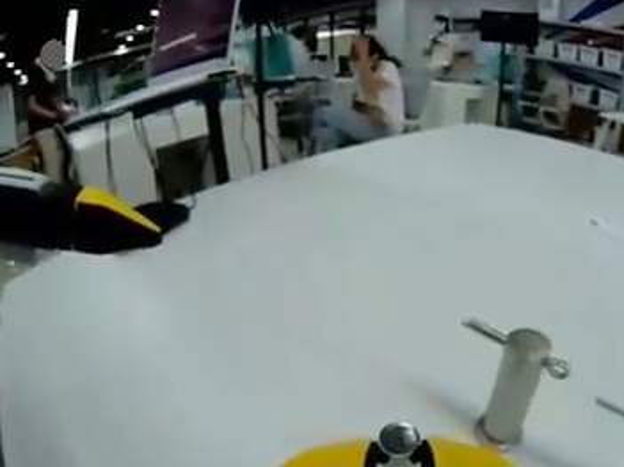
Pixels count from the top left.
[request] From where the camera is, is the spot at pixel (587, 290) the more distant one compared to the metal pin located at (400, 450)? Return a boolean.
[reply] true
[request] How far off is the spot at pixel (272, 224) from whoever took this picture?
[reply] 16.6 inches
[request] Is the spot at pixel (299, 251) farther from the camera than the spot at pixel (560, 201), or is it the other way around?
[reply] the spot at pixel (560, 201)
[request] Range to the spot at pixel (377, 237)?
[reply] 14.5 inches
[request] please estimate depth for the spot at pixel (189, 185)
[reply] 98.2 inches
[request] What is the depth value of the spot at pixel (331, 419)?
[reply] 7.1 inches
